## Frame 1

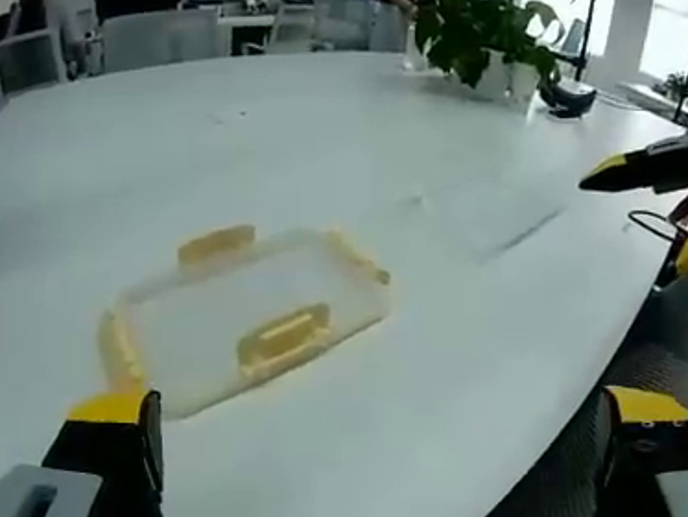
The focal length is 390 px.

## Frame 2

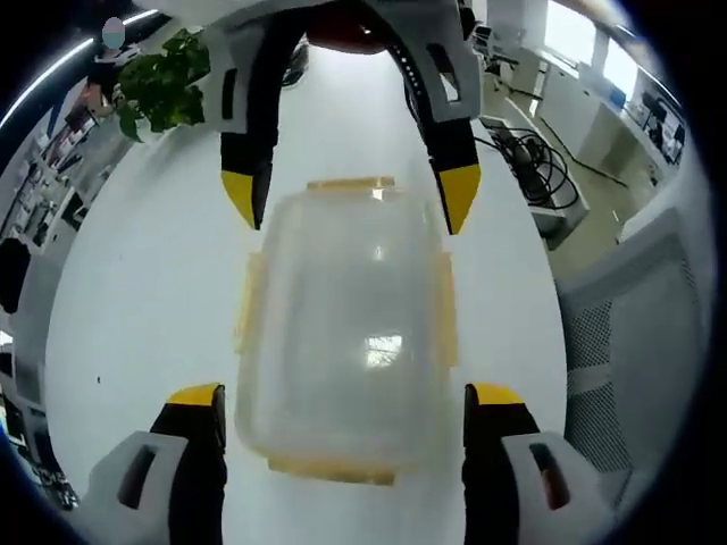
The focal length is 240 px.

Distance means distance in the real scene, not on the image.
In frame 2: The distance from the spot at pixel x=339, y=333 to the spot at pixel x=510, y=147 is 20.9 inches.
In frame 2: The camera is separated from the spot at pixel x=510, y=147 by 15.8 inches.
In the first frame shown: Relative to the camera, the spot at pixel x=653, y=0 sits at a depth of 121.6 inches.
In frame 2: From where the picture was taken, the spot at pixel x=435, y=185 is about 9.7 inches away.
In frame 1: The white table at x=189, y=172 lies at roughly 16.3 inches from the camera.
